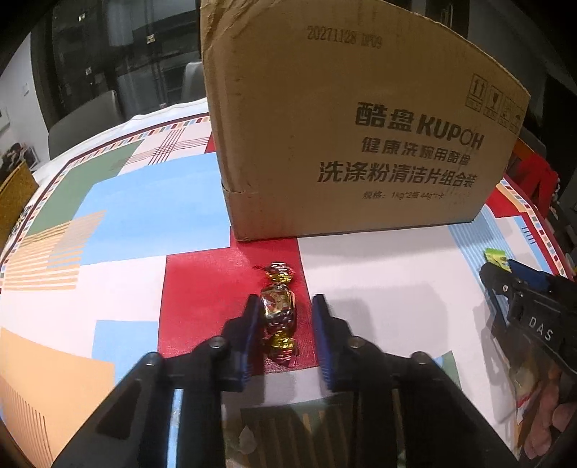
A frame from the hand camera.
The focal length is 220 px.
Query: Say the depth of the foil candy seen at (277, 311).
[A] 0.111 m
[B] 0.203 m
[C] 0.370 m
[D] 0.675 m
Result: [A] 0.111 m
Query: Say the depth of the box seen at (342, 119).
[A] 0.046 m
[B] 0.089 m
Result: [B] 0.089 m
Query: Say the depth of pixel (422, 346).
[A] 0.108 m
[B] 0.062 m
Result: [A] 0.108 m
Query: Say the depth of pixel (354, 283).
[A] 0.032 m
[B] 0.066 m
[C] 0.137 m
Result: [C] 0.137 m
